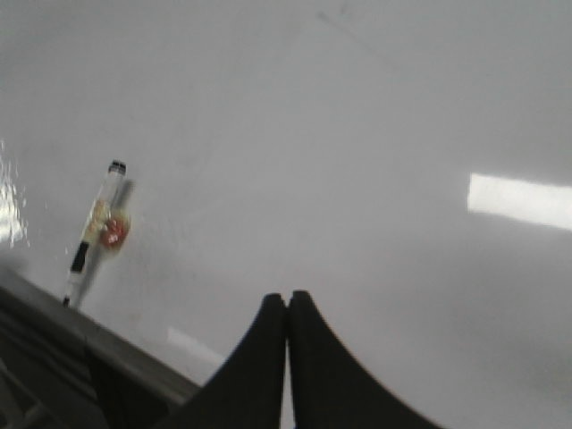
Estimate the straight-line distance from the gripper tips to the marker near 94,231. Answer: about 13 inches
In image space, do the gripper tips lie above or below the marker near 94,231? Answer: below
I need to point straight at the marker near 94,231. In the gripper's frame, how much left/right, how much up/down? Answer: 7 inches left; 4 inches down
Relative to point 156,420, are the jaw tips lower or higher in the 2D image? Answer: higher
